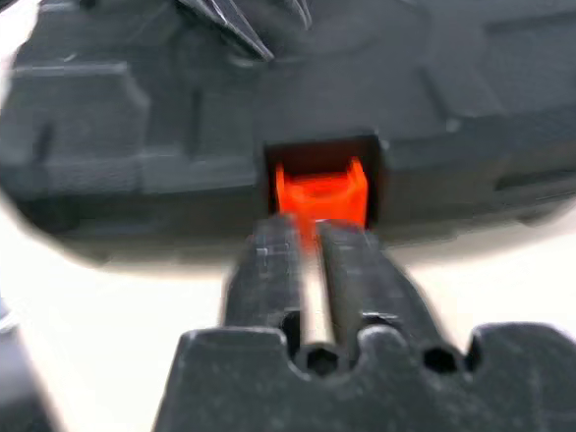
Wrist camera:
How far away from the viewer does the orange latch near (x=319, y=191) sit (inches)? 5.2
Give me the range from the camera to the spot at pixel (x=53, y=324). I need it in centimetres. 15.1
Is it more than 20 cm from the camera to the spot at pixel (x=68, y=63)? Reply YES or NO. NO
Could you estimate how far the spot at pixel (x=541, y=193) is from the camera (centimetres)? 13.8
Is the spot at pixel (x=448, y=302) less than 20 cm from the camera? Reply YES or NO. YES
